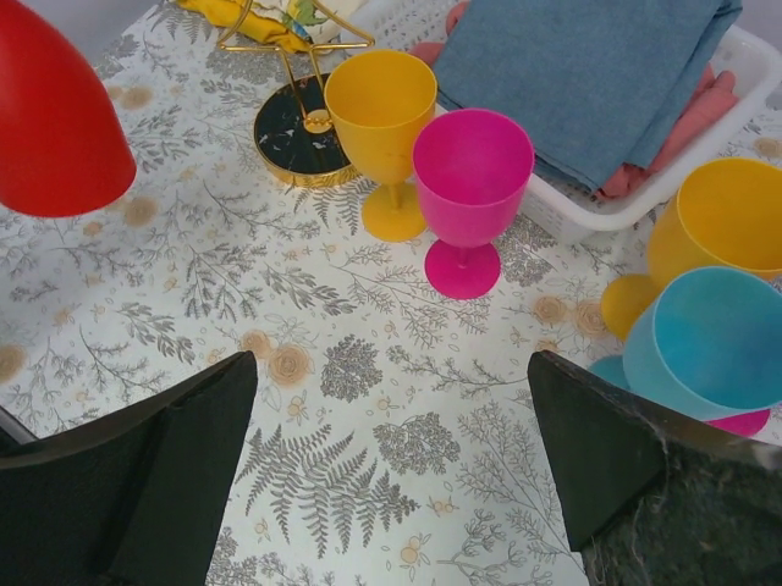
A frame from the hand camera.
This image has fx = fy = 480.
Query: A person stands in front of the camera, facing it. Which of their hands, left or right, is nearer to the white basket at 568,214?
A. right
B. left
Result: B
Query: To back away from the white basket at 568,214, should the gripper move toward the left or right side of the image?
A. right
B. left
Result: B
